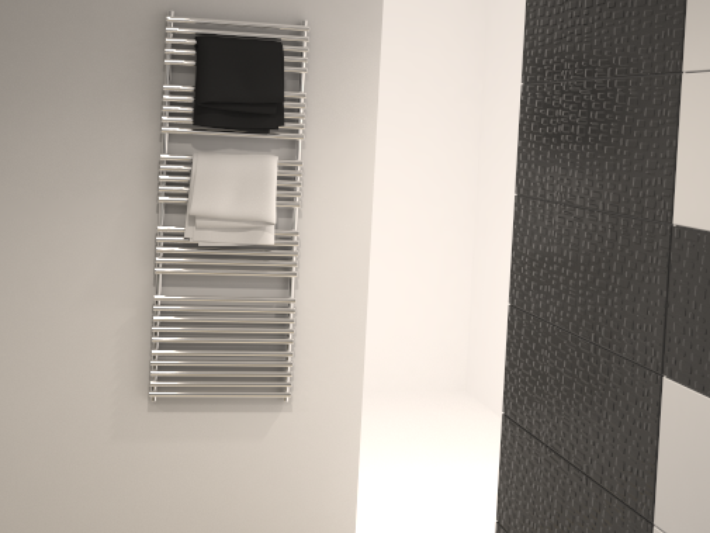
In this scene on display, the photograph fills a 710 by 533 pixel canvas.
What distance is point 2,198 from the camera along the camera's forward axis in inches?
159

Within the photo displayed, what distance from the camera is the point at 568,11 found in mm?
2807

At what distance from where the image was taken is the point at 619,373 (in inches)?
98.6

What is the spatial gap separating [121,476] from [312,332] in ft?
2.59

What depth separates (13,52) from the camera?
3.98m

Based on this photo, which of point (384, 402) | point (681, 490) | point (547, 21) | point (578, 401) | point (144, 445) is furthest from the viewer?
point (384, 402)

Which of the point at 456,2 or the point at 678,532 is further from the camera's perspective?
the point at 456,2

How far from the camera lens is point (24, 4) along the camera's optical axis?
3972mm

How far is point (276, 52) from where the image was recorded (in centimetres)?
405

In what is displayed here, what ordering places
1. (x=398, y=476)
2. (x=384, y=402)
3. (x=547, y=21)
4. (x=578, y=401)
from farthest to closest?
(x=384, y=402), (x=398, y=476), (x=547, y=21), (x=578, y=401)

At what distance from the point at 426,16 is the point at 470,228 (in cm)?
130

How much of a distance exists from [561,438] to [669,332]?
59 cm

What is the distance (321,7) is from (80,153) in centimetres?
93

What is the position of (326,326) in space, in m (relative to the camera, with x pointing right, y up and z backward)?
(-0.10, -0.21, -4.30)

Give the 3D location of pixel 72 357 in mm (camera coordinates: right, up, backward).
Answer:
(-926, -297, -4141)

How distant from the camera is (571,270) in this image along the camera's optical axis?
277 centimetres

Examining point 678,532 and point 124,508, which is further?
point 124,508

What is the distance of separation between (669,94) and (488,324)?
4.93 meters

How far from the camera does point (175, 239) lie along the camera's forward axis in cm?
411

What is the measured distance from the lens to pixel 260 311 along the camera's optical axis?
165 inches

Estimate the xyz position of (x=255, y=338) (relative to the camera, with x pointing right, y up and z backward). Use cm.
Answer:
(-33, -24, -422)

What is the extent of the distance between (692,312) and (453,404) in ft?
16.6

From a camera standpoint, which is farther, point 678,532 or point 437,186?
point 437,186
